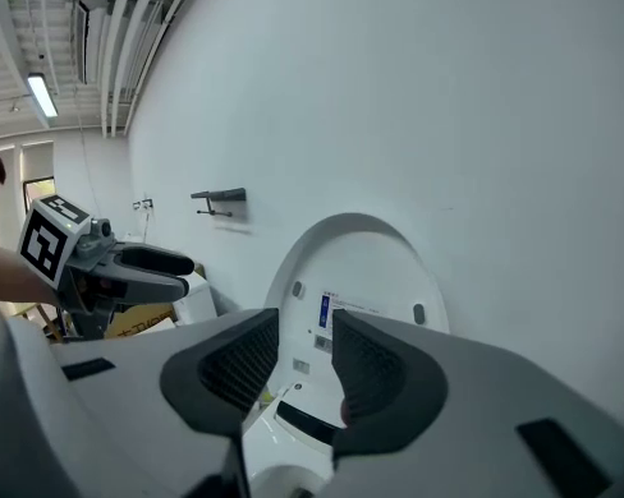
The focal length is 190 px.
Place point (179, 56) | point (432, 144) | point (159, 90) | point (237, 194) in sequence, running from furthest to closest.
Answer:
1. point (159, 90)
2. point (179, 56)
3. point (237, 194)
4. point (432, 144)

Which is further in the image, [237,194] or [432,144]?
[237,194]

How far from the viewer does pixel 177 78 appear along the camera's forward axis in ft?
2.624

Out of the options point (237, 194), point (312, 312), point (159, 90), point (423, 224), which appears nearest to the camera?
point (423, 224)

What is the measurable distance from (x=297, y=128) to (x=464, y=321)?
626mm

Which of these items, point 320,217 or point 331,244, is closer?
point 331,244

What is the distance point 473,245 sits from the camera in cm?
31.7

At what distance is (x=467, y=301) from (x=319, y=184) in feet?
1.439

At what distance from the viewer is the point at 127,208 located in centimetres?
288.6

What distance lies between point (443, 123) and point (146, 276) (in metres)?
0.500

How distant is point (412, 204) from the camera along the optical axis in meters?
0.365

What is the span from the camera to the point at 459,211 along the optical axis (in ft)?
1.031

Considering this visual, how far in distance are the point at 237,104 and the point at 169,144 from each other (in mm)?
887

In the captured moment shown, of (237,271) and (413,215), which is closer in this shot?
(413,215)

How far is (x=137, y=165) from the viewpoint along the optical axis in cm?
199.9

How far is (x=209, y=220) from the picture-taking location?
2.928 ft

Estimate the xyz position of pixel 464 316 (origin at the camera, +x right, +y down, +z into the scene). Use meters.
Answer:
(0.330, 0.156, 0.360)

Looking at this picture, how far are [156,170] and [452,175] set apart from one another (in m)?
2.039

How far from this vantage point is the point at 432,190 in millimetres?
332

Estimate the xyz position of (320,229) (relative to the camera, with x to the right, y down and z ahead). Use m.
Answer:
(0.017, -0.041, 0.403)

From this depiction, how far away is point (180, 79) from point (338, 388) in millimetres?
1700

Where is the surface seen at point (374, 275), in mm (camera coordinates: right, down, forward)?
(123, 54, 380)

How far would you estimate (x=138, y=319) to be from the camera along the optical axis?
0.819m
